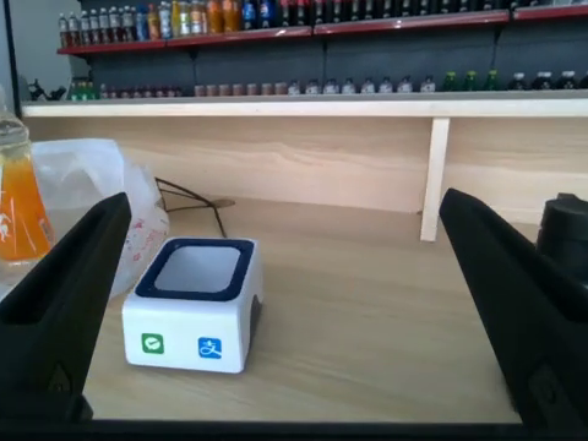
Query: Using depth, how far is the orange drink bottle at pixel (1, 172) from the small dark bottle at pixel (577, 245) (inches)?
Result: 21.6 in
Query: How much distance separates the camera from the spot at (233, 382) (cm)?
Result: 31.2 cm
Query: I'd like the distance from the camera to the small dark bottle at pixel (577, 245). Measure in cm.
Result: 23.7 cm
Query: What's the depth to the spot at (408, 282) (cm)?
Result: 44.9 cm
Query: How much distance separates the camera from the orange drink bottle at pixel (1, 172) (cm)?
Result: 44.8 cm
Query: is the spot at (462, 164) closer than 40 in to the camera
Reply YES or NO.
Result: YES
